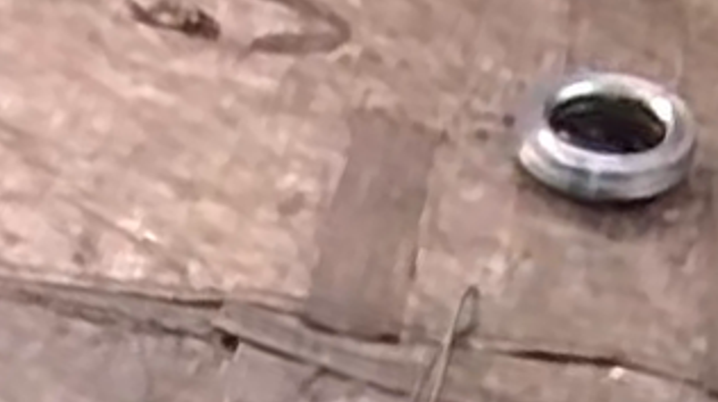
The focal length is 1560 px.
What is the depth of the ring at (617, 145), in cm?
133.0
